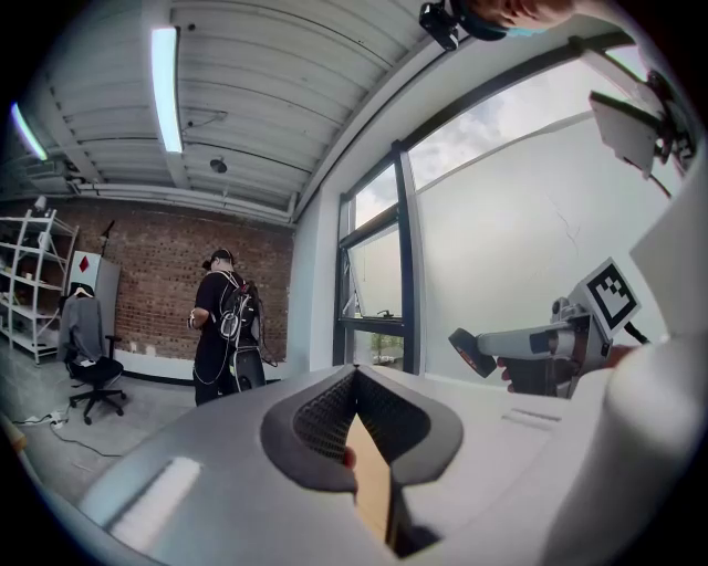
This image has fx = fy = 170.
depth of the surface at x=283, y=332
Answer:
About 2.435 meters.
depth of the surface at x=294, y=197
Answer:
About 2.361 meters.
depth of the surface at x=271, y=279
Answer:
About 2.447 meters.
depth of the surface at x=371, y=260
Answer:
About 1.597 meters.
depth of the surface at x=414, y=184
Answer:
About 1.159 meters.
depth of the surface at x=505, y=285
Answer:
About 0.629 meters.
